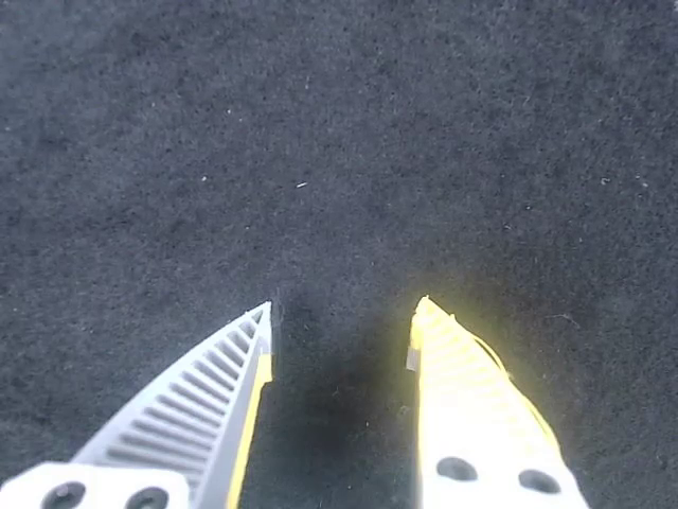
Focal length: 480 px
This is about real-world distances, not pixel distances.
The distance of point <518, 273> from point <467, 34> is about 7 centimetres.
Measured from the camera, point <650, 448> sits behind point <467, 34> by 3 centimetres.
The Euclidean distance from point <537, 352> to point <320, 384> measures 7 centimetres.
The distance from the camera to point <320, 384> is 15 centimetres.
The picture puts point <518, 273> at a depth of 15 centimetres.
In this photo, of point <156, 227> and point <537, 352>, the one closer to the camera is point <156, 227>.
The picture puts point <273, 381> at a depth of 14 centimetres.
